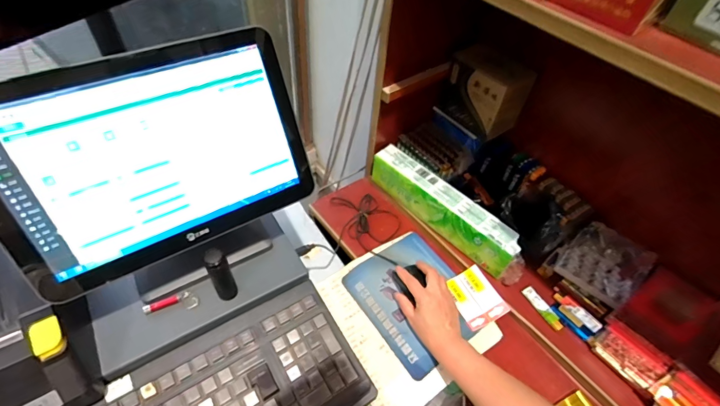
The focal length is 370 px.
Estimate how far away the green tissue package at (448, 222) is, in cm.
71.8
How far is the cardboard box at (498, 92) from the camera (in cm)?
72.6
